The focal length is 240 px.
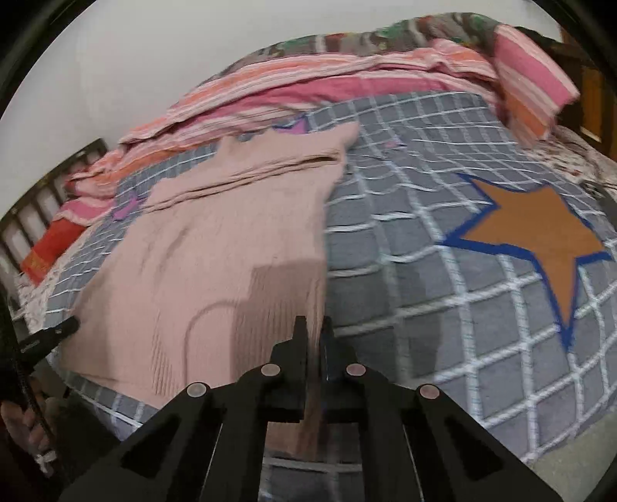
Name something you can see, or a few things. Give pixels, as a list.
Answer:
- orange star (540, 232)

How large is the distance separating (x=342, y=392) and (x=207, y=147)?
585 mm

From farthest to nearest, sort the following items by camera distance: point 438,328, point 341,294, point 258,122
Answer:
point 258,122
point 341,294
point 438,328

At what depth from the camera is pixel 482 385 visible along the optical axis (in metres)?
0.087

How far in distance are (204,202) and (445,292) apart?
30.4 cm

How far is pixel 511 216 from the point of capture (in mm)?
138

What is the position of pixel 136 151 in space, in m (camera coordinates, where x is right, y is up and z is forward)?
(-0.563, 0.356, 0.540)

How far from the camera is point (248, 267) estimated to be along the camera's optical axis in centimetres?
16.2

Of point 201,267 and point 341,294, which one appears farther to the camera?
point 201,267

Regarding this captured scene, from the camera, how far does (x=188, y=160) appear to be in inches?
19.12

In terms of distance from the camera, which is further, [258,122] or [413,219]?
[258,122]

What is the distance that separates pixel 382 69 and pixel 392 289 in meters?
0.515

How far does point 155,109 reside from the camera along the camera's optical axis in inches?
26.77

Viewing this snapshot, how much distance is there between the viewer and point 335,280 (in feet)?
0.488

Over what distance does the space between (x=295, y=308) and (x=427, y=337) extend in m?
0.076

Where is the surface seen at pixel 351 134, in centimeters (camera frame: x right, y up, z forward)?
(6.0, 20.2, 33.2)

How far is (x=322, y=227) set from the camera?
171 millimetres

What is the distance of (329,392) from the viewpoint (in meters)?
0.072
